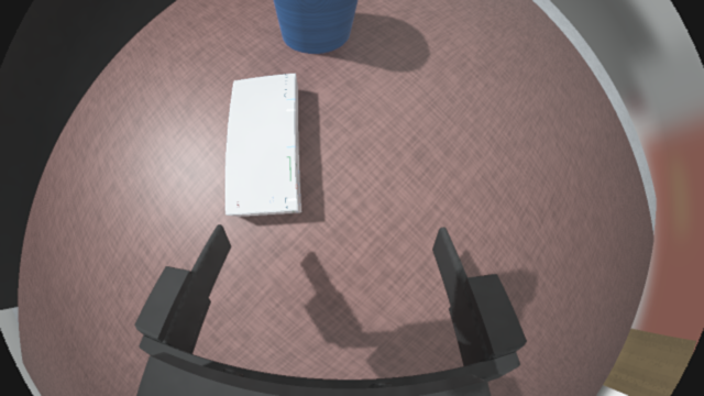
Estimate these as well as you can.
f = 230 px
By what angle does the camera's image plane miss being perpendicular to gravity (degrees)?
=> 9°
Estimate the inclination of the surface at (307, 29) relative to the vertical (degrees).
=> 3°
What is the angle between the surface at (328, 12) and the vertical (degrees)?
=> 3°
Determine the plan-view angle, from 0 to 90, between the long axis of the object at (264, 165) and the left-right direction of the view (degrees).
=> 85°
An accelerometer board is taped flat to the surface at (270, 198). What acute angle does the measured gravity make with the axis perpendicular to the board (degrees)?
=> 0°
